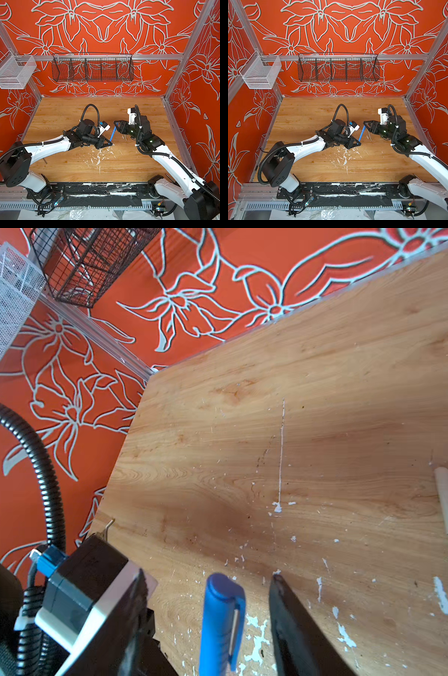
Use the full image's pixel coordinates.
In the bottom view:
### displacement to the blue cap seen at (222, 618), fingertip origin, gripper axes
Measure in inches.
right 0.3 inches, down 0.4 inches and back 0.2 inches

